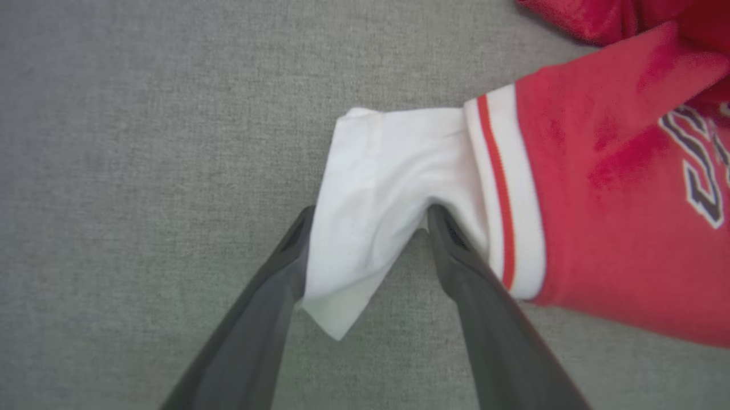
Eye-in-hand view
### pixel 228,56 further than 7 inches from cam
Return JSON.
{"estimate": false}

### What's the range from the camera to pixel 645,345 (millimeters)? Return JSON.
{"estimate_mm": 125}

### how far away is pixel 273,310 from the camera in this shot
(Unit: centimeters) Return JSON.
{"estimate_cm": 6.8}

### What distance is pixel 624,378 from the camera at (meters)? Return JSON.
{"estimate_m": 0.125}

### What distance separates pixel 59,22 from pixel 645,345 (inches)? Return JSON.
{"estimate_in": 12.2}

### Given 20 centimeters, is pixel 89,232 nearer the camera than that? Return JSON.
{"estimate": true}

